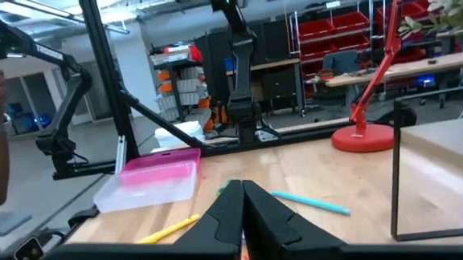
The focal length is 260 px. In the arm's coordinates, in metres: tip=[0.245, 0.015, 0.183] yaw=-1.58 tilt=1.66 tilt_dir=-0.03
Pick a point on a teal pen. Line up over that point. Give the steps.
Teal pen: at (305, 201)
Going straight down, the gripper lands: below the picture
Gap right in the picture ≈ 0.112 m
Gap up in the picture ≈ 0.301 m
Picture right, in the arm's axes = (cos(yaw), sin(yaw)) = (cos(-1.58), sin(-1.58)) = (-0.009, -1.000)
Picture up, in the arm's axes = (-sin(yaw), cos(yaw)) = (1.000, -0.009)
Move = gap right × picture right + gap up × picture up = 0.112 × (-0.009, -1.000) + 0.301 × (1.000, -0.009) = (0.300, -0.115) m
Goal = tip + move = (0.245, 0.015) + (0.300, -0.115) = (0.545, -0.100) m
Distance to move = √(0.300² + (-0.115)²) = 0.321 m
Lined up to begin with (within 0.02 m)? 0.321 ≥ 0.02, so no
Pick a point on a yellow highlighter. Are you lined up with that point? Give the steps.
Yellow highlighter: at (153, 237)
Going straight down, the gripper lands: below the picture
Gap right in the picture ≈ -0.145 m
Gap up in the picture ≈ 0.266 m
Picture right, in the arm's axes = (cos(yaw), sin(yaw)) = (cos(-1.58), sin(-1.58)) = (-0.009, -1.000)
Picture up, in the arm's axes = (-sin(yaw), cos(yaw)) = (1.000, -0.009)
Move = gap right × picture right + gap up × picture up = -0.145 × (-0.009, -1.000) + 0.266 × (1.000, -0.009) = (0.267, 0.143) m
Goal = tip + move = (0.245, 0.015) + (0.267, 0.143) = (0.512, 0.158) m
Distance to move = √(0.267² + 0.143²) = 0.303 m
Lined up (within 0.02 m)? 0.303 ≥ 0.02, so no
